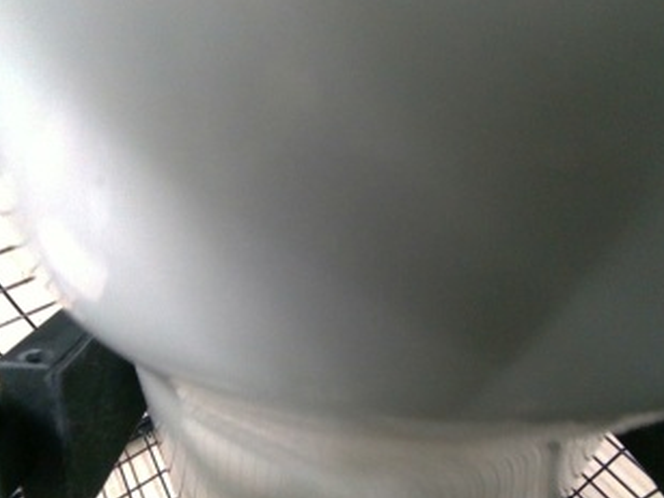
- the spot at [52, 443] distance to camera: 6.3 cm
- the spot at [74, 412] z distance from camera: 6.5 cm
- farther one between the spot at [31, 307] and the spot at [65, 453]: the spot at [31, 307]
- camera depth of the spot at [654, 443]: 7.5 cm
- the spot at [93, 488] z distance from camera: 7.0 cm
- depth of the spot at [117, 415]: 7.7 cm
